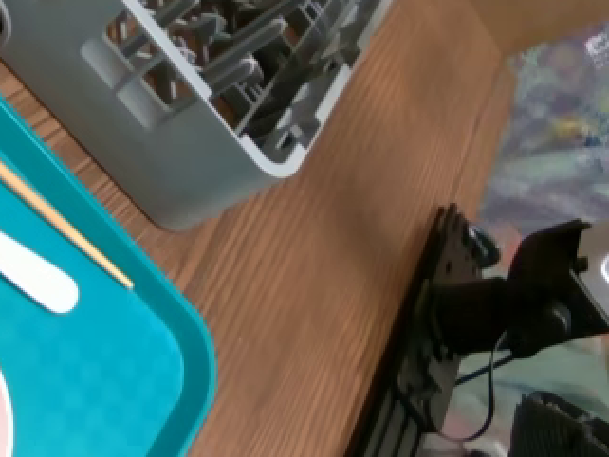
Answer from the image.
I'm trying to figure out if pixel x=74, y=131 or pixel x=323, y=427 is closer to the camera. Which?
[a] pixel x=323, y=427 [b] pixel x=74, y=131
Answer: b
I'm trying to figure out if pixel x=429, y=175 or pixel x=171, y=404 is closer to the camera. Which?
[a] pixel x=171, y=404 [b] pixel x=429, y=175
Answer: a
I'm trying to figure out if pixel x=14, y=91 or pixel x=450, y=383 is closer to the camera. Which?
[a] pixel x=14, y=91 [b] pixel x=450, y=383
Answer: a
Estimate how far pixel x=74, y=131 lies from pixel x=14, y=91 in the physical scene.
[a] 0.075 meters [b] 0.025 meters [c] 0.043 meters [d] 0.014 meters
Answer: c
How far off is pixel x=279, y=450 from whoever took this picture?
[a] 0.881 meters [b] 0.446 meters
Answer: b
